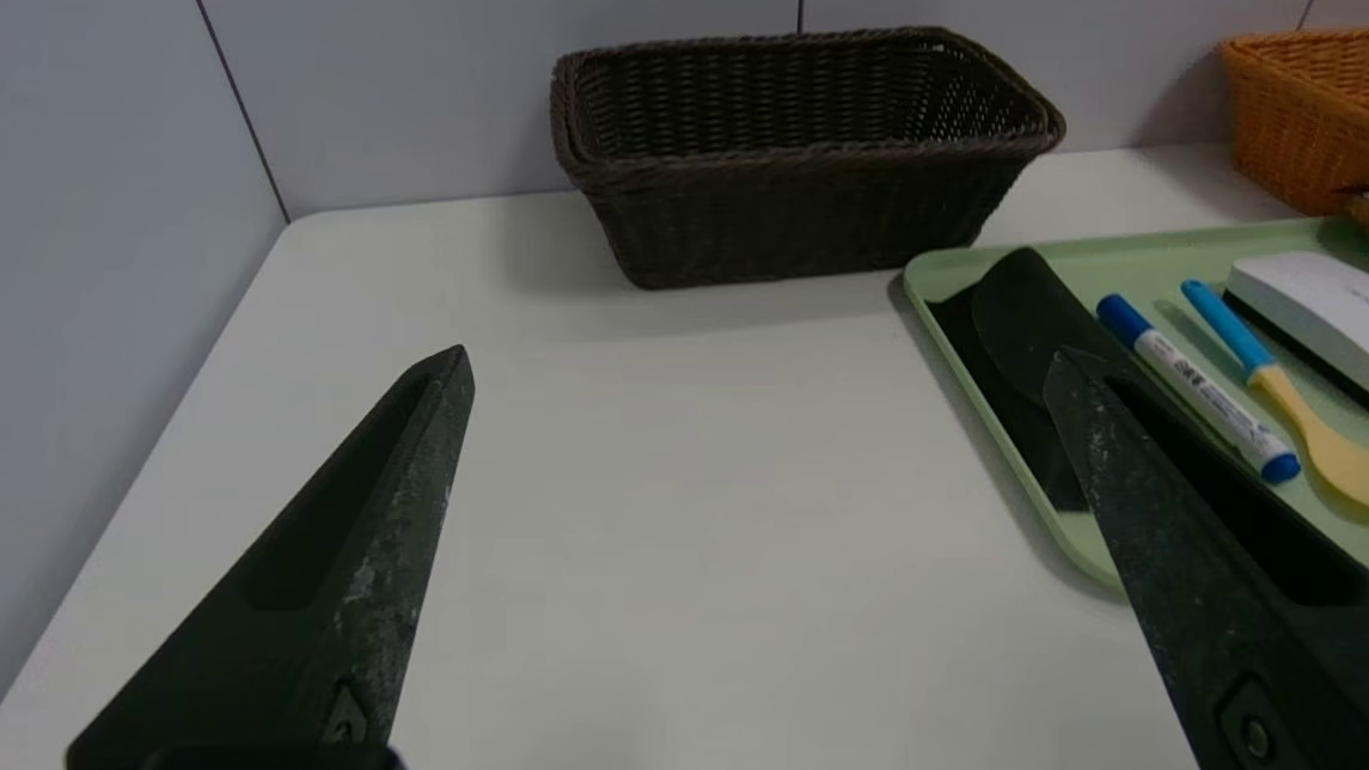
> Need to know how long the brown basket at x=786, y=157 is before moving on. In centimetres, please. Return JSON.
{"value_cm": 27.9}
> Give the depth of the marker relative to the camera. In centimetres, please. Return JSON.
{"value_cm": 35.3}
